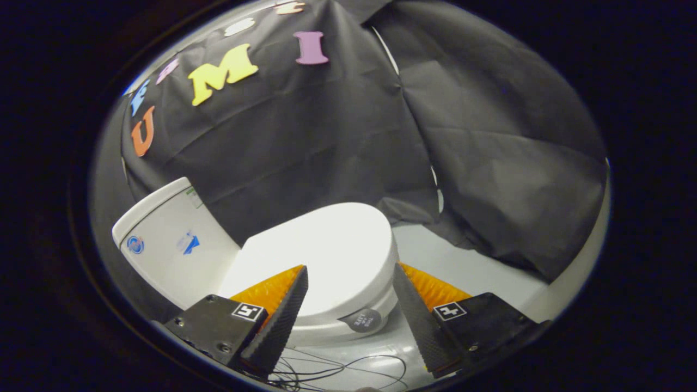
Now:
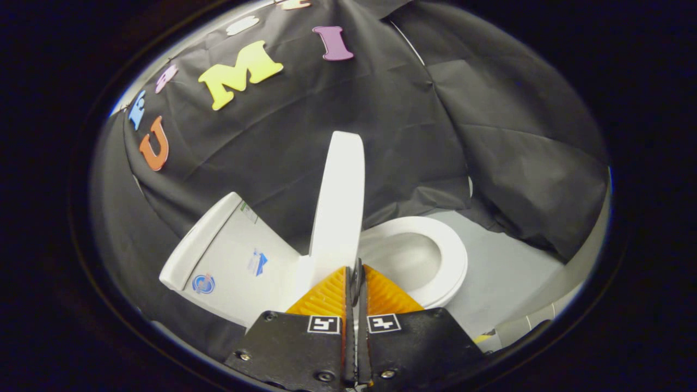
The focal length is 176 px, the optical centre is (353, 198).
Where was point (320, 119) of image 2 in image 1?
[284, 121]
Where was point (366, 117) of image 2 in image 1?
[333, 121]
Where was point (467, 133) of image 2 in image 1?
[434, 138]
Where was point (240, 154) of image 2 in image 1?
[209, 149]
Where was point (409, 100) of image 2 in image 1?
[377, 105]
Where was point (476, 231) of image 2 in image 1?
[441, 247]
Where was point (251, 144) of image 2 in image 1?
[220, 140]
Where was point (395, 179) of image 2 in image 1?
[357, 187]
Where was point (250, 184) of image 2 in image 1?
[215, 179]
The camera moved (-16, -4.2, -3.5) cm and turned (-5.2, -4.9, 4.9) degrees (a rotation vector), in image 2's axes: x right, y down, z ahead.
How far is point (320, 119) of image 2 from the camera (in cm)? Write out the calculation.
In image 1: (284, 121)
Lens distortion: too large to triangulate
Depth by eye ~ 76.8 cm
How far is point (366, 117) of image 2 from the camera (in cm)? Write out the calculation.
In image 1: (333, 121)
Lens distortion: too large to triangulate
Depth by eye ~ 82.0 cm
